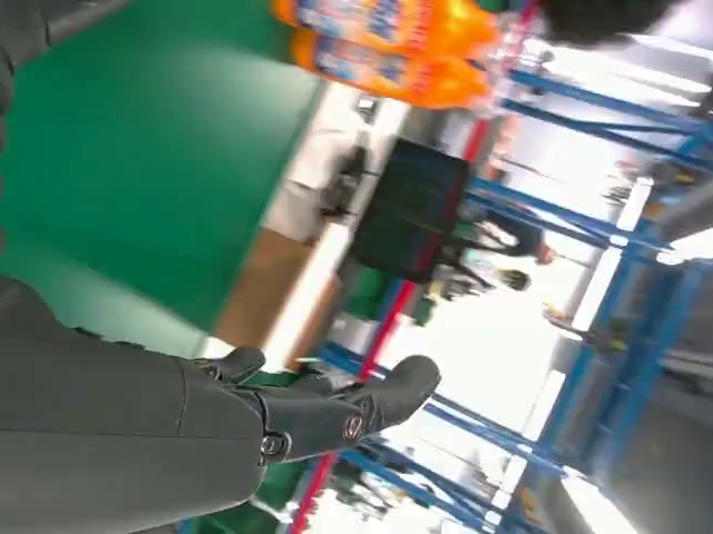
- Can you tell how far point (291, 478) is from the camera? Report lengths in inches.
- 112.6 in
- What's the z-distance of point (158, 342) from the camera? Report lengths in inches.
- 26.1 in
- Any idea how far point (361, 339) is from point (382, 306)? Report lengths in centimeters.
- 35.7 cm
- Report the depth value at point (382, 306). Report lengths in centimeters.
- 276.9 cm
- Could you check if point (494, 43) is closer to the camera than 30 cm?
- nope
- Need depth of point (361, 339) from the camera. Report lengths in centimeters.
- 301.6 cm
